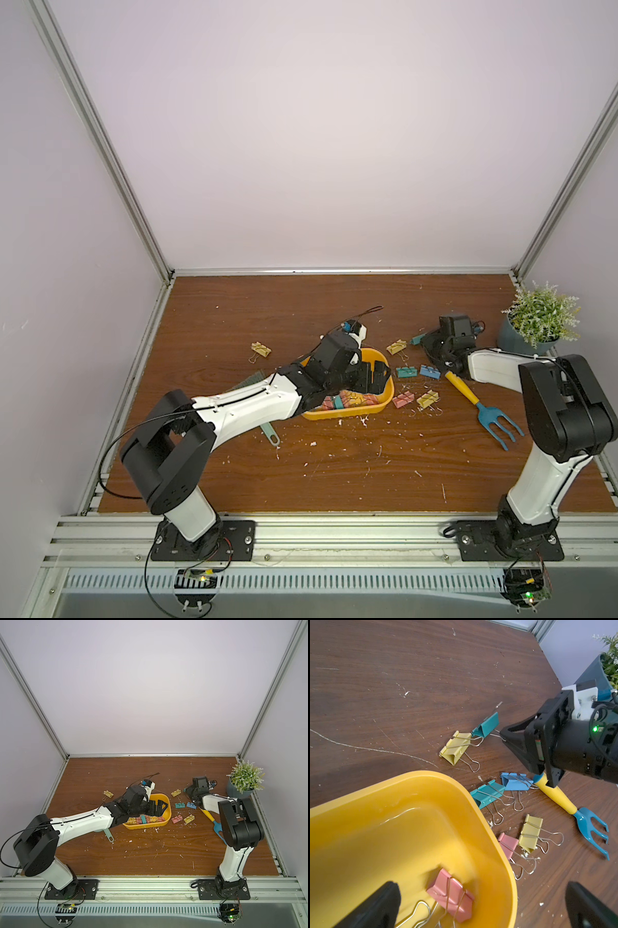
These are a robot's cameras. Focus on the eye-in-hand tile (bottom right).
sideways offset of the pink clip near [449, 895] from fingertips: 3.3 cm left
tool tip to the pink clip near [449, 895] along axis: 5.3 cm
the pink clip near [449, 895] up/down from approach axis (gripper frame): 9.3 cm down
